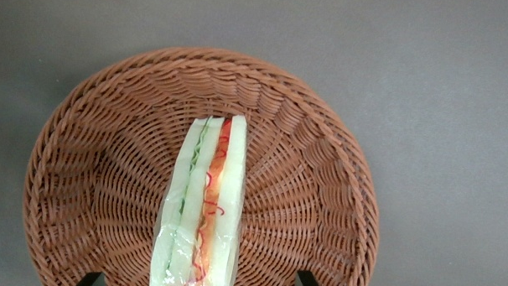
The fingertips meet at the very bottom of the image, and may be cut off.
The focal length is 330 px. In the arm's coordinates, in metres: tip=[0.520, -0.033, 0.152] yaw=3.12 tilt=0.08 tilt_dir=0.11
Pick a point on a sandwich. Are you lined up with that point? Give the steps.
Sandwich: at (199, 220)
Going straight down, the gripper lands at: (228, 236)
Offset right in the picture: about -0.019 m
Offset up in the picture: about 0.011 m
Picture right, in the arm's axes = (cos(yaw), sin(yaw)) = (cos(3.12), sin(3.12)) = (-1.000, 0.022)
Picture up, in the arm's axes = (-sin(yaw), cos(yaw)) = (-0.022, -1.000)
Move = offset right * picture right + offset up * picture up = -0.019 * (-1.000, 0.022) + 0.011 * (-0.022, -1.000) = (0.019, -0.011) m
Target = tip + move = (0.520, -0.033) + (0.019, -0.011) = (0.539, -0.044) m
Length of the move = sqrt(0.019^2 + (-0.011)^2) = 0.022 m
Lined up (within 0.02 m)? 0.022 >= 0.02, so no
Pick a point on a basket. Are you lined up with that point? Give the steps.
Basket: at (307, 174)
Going straight down, the gripper lands at: (228, 236)
Offset right in the picture: about 0.060 m
Offset up in the picture: about 0.024 m
Picture right, in the arm's axes = (cos(yaw), sin(yaw)) = (cos(3.12), sin(3.12)) = (-1.000, 0.022)
Picture up, in the arm's axes = (-sin(yaw), cos(yaw)) = (-0.022, -1.000)
Move = offset right * picture right + offset up * picture up = 0.060 * (-1.000, 0.022) + 0.024 * (-0.022, -1.000) = (-0.061, -0.023) m
Target = tip + move = (0.520, -0.033) + (-0.061, -0.023) = (0.459, -0.056) m
Length of the move = sqrt((-0.061)^2 + (-0.023)^2) = 0.065 m
Lined up (within 0.02 m)? 0.065 >= 0.02, so no
